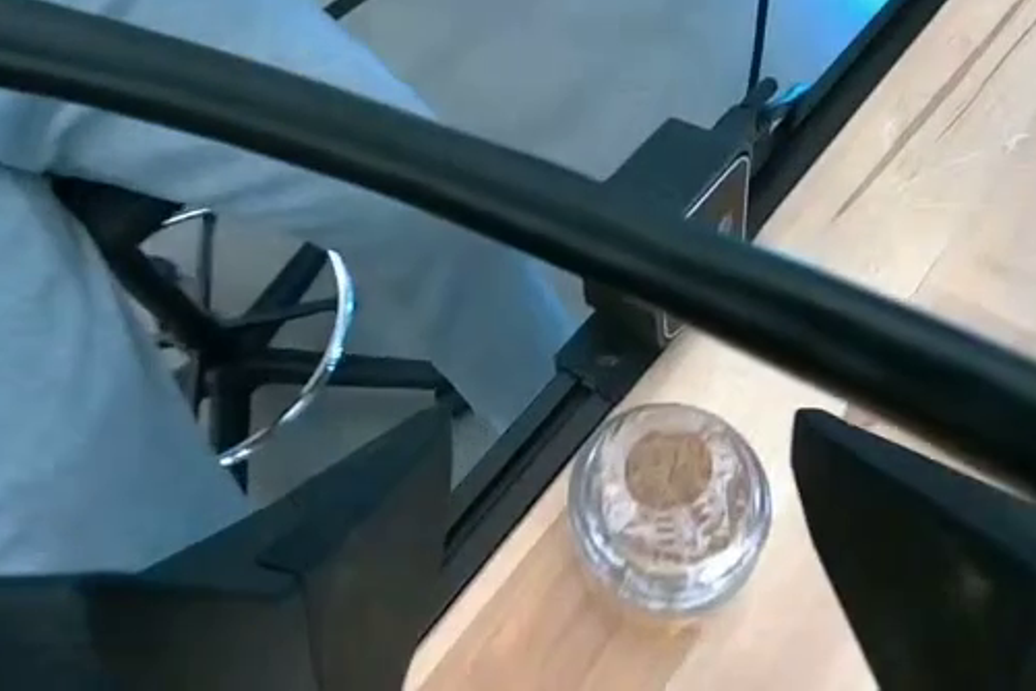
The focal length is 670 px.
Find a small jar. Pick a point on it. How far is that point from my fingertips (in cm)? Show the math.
Where the fingertips would meet: at (626, 438), depth ≈ 10.9 cm
Small jar: at (666, 481), depth ≈ 18.2 cm
Forward = object depth − fingertip depth = 18.2 − 10.9 = 7.3 cm
Right of the fingertips ≈ 1.8 cm
Down from the fingertips ≈ 2.4 cm
Total distance = √(forward² + right² + down²) = √(7.3² + 1.8² + 2.4²) = 7.9 cm
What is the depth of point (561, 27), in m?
1.505
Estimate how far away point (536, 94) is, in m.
1.391
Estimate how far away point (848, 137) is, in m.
0.250
